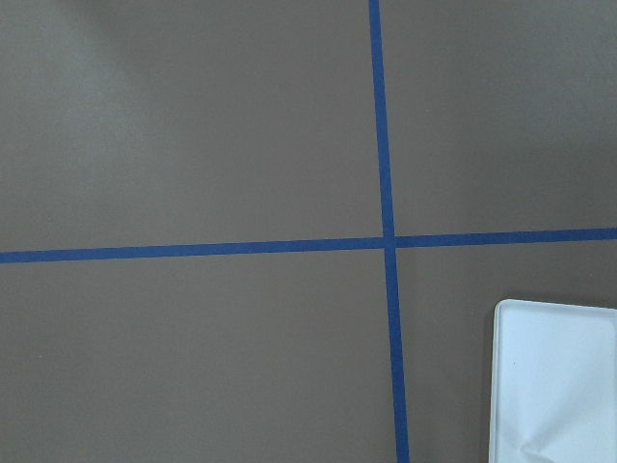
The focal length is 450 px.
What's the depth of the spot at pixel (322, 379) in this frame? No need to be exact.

38 cm, roughly.

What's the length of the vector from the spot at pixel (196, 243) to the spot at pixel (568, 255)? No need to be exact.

Roughly 32 cm.

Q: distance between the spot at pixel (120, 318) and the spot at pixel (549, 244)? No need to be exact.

The distance is about 38 cm.

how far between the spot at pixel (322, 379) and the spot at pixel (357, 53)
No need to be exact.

Roughly 30 cm in a straight line.

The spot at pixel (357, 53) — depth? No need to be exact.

Approximately 42 cm.

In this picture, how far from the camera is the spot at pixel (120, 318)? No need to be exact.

Roughly 40 cm from the viewpoint.

